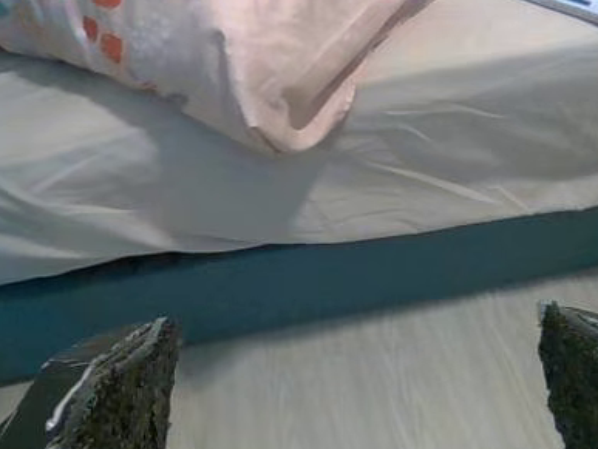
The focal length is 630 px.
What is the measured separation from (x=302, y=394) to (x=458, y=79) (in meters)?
0.468

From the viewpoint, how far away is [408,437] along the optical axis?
32.00 inches

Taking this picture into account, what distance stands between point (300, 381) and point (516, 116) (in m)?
0.456

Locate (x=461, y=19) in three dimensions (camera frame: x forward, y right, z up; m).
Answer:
(0.725, 0.181, 0.229)

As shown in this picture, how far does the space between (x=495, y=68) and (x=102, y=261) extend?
1.636 feet

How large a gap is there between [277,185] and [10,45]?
36.4cm

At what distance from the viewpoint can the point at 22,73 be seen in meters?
0.766

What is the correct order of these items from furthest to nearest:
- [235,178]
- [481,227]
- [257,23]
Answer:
[481,227]
[235,178]
[257,23]

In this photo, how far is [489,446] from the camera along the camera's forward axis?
2.595 ft

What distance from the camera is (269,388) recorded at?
0.886 m

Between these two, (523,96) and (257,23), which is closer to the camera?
(257,23)

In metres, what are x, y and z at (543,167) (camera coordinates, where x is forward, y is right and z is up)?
(0.769, 0.294, 0.068)

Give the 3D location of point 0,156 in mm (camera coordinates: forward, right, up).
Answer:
(676, -318, 72)

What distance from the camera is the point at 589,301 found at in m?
0.926

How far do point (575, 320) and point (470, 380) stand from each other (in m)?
0.809

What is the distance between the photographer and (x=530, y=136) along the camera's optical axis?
0.734 meters

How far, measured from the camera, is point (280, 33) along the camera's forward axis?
0.582 m

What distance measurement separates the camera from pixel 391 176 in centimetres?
73.9

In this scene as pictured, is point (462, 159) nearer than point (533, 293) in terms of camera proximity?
Yes

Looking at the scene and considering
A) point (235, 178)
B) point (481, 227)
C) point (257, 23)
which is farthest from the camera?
point (481, 227)

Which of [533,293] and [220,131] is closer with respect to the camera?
[220,131]

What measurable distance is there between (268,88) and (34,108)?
1.005 ft

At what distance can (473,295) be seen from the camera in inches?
37.82
